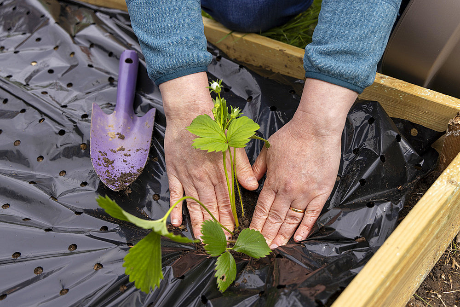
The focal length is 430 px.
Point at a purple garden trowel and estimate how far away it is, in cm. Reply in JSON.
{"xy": [122, 131], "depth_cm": 66.2}
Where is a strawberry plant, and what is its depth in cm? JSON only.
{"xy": [210, 229], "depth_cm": 44.8}
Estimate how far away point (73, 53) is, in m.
0.767
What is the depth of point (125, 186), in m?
0.593
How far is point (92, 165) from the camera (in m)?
0.626
